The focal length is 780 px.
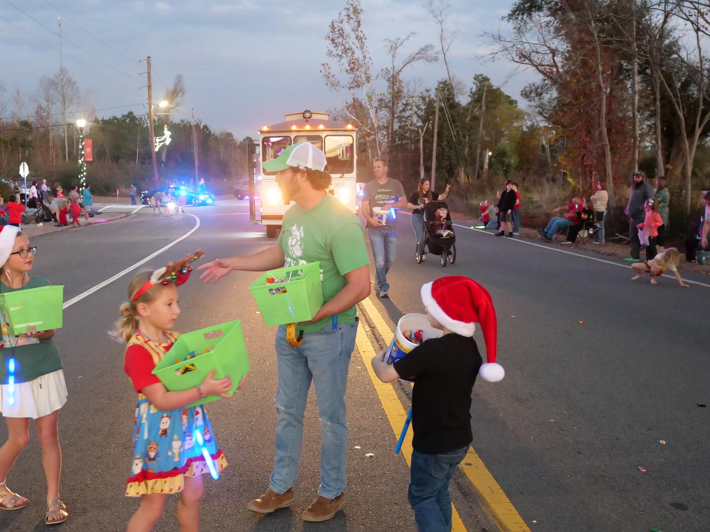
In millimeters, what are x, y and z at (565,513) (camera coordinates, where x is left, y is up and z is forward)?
(-1131, -1336, 4269)

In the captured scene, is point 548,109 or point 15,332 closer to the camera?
point 15,332

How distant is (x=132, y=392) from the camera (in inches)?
259

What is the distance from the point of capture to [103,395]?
6495 mm

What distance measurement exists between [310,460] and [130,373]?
2.08 meters

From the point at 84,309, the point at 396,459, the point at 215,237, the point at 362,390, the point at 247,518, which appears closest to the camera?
the point at 247,518

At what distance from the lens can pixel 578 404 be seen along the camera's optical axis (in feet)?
20.8

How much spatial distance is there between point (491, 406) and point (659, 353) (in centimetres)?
279

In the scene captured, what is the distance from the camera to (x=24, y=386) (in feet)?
13.3

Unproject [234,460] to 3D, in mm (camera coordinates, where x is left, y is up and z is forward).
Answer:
(779, -1256, 5002)

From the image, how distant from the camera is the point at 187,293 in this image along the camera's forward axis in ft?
40.0

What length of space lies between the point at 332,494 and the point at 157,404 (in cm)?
140

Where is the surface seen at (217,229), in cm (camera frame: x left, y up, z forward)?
(502, 134, 2836)

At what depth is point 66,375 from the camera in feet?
23.3

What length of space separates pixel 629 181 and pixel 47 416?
36.0 meters

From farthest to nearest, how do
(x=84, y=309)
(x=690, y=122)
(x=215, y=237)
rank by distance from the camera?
(x=690, y=122) > (x=215, y=237) > (x=84, y=309)

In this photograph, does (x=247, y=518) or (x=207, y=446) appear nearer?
(x=207, y=446)

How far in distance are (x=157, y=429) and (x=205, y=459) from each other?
26 centimetres

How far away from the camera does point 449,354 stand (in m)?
3.47

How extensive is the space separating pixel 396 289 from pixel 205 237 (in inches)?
526

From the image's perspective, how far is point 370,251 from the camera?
15.1 m

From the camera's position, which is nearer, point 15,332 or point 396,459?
point 15,332

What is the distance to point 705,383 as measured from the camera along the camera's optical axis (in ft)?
23.1
